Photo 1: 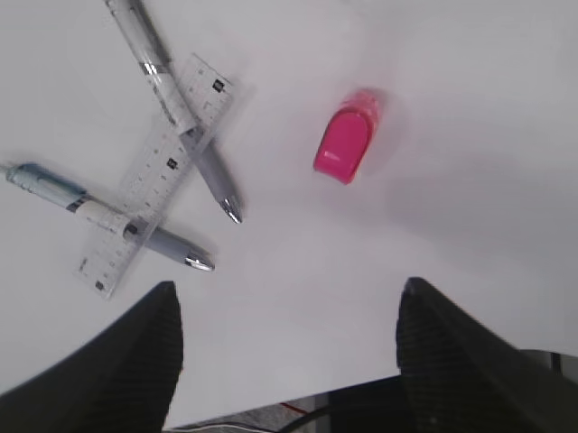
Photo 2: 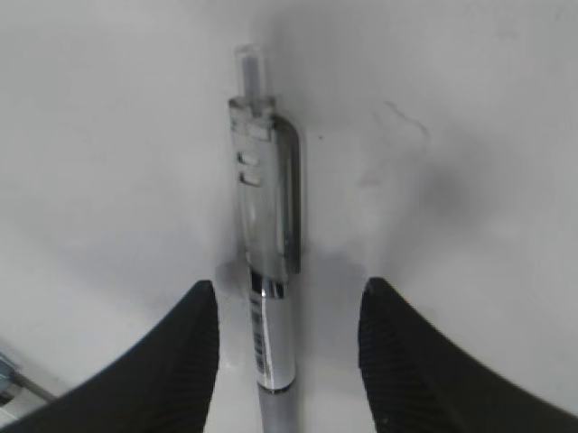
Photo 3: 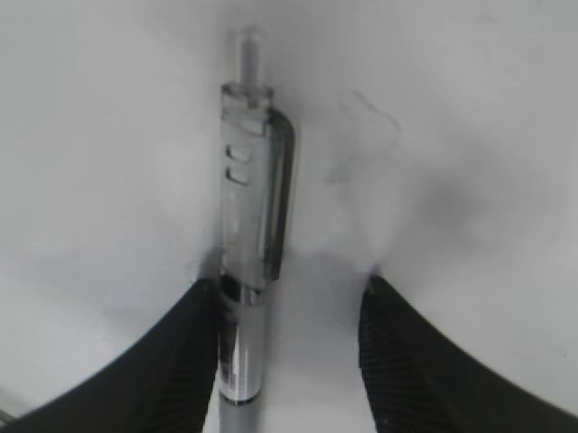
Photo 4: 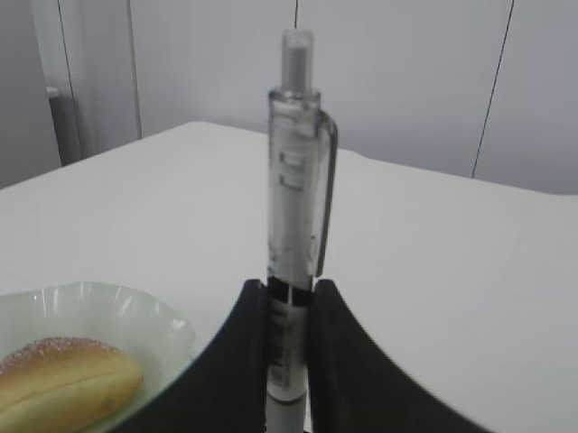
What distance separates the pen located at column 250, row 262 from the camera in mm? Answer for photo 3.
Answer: Approx. 105 millimetres
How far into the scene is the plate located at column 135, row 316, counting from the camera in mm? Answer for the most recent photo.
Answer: Approx. 380 millimetres
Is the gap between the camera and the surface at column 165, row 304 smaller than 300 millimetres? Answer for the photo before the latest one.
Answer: Yes
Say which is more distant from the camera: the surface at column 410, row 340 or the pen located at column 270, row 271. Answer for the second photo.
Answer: The pen located at column 270, row 271
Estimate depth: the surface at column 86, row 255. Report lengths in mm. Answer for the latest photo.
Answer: Approx. 526 millimetres
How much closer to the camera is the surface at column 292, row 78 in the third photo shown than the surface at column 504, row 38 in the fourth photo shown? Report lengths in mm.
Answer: 654 millimetres
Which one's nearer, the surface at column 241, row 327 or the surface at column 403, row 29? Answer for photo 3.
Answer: The surface at column 403, row 29
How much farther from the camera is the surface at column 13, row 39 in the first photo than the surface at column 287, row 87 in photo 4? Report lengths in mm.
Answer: 157 millimetres
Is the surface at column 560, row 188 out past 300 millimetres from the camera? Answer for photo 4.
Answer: Yes
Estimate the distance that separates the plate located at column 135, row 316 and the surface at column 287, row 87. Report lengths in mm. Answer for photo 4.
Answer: Approx. 341 millimetres
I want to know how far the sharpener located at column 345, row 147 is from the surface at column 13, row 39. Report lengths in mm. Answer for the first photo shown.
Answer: Approx. 200 millimetres
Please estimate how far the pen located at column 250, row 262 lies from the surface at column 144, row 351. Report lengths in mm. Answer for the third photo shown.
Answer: Approx. 31 millimetres
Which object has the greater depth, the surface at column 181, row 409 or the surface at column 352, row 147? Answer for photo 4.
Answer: The surface at column 352, row 147
